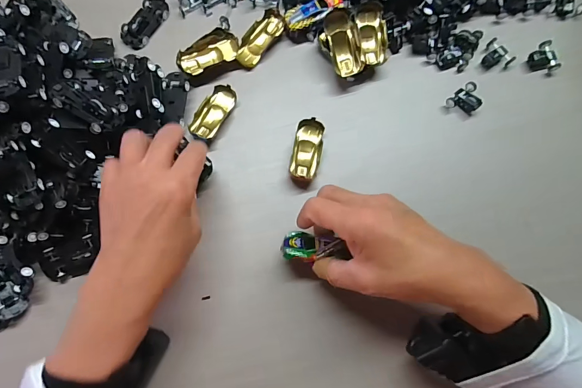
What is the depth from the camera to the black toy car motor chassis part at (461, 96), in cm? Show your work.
Edge pixels: (445, 108), (476, 83)
Actual size across the line of sight ≈ 4.1 cm
Size in pixels = √((476 − 445)² + (108 − 83)²) = 40 px
Focal length ≈ 340 px
Distance from the camera = focal length × actual size / size in pixels = 340 × 4.1 / 40 = 34.8 cm
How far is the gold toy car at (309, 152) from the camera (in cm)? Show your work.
Edge pixels: (313, 117), (300, 187)
Actual size across the line of sight ≈ 7.1 cm
Size in pixels = √((313 − 300)² + (187 − 117)²) = 71 px
Distance from the camera = focal length × actual size / size in pixels = 340 × 7.1 / 71 = 34.0 cm
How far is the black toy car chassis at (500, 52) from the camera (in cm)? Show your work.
Edge pixels: (485, 46), (507, 68)
Actual size across the line of sight ≈ 3.3 cm
Size in pixels = √((507 − 485)² + (68 − 46)²) = 31 px
Distance from the camera = focal length × actual size / size in pixels = 340 × 3.3 / 31 = 36.2 cm
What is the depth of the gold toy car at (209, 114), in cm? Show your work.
Edge pixels: (230, 85), (194, 138)
Actual size across the line of sight ≈ 6.6 cm
Size in pixels = √((230 − 194)² + (138 − 85)²) = 64 px
Distance from the camera = focal length × actual size / size in pixels = 340 × 6.6 / 64 = 35.1 cm
